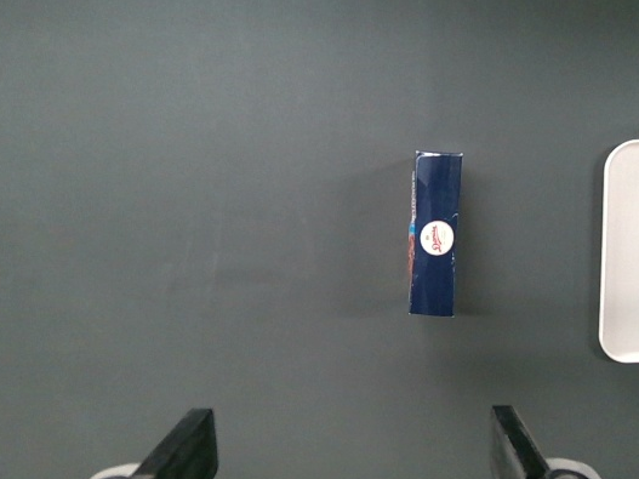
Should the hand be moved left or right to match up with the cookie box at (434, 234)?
right

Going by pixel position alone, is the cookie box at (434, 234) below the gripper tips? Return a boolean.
false

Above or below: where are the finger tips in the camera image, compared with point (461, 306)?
below

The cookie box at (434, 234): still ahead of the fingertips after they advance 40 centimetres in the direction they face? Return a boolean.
false

